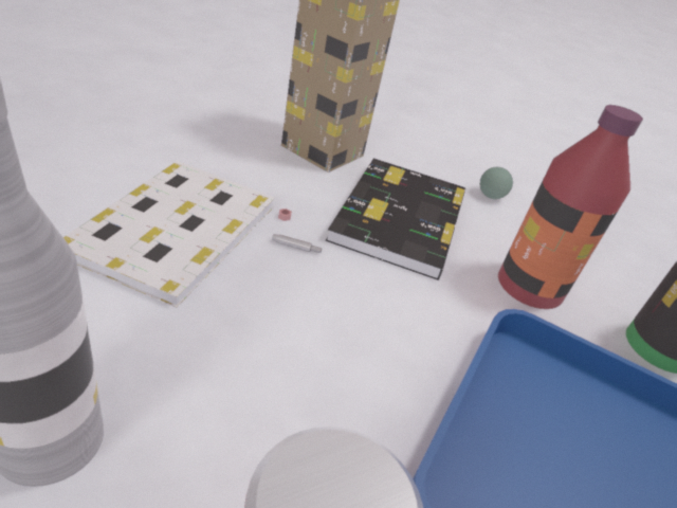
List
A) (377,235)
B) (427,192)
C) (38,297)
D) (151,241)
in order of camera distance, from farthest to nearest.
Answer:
1. (427,192)
2. (377,235)
3. (151,241)
4. (38,297)

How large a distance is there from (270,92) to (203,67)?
0.12m

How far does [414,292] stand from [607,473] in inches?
8.13

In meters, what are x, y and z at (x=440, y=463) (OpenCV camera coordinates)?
(0.069, 0.140, 0.359)

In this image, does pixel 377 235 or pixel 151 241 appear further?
pixel 377 235

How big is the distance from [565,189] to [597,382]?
162 mm

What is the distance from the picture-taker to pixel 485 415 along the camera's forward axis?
396 mm

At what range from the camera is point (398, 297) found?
486mm

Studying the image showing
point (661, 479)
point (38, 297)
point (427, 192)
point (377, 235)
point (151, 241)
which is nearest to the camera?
point (38, 297)

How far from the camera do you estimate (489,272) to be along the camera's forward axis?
54.1 centimetres

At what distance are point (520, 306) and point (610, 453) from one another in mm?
154

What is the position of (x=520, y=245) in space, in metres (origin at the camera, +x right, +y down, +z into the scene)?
(0.170, -0.008, 0.496)

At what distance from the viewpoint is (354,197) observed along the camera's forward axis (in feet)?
1.90

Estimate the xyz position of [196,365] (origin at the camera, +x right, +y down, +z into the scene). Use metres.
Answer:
(-0.104, 0.081, 0.389)

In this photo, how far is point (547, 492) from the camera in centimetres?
35.6

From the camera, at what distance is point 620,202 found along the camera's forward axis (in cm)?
44.2

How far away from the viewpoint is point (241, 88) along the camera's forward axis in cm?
78.6

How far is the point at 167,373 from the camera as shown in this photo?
0.38 metres

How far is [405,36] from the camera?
3.782 ft

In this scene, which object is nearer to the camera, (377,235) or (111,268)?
(111,268)

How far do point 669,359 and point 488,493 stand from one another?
0.768 ft

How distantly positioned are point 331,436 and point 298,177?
0.42 metres
